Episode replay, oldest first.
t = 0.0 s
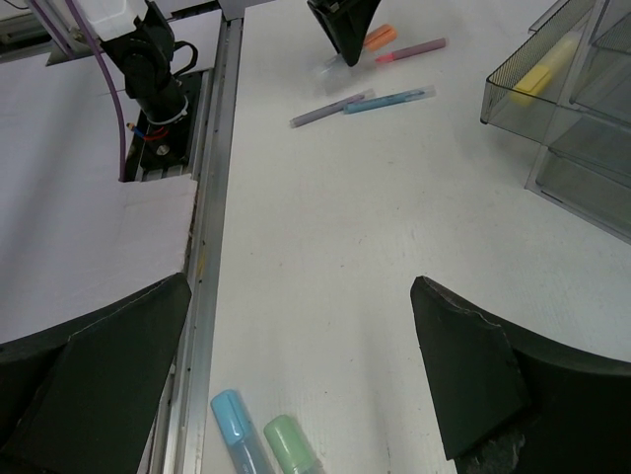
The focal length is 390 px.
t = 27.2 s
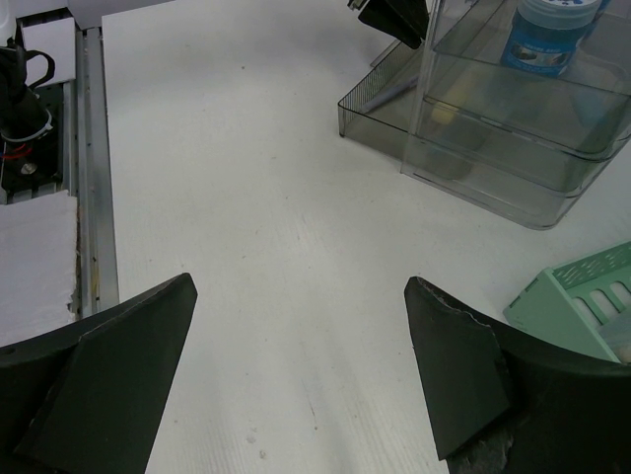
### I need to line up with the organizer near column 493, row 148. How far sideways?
18 cm to the right

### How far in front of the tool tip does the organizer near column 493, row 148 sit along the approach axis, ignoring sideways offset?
22 cm

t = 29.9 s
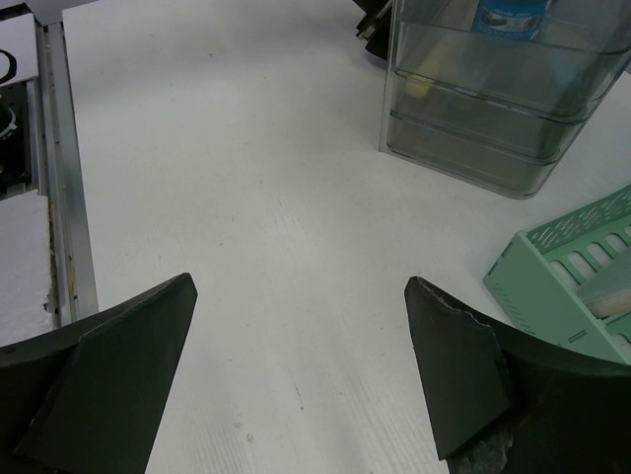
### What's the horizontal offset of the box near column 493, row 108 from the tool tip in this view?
17 cm to the right

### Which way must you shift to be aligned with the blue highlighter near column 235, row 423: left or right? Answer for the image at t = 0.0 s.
left

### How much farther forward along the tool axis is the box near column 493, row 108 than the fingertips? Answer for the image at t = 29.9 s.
23 cm

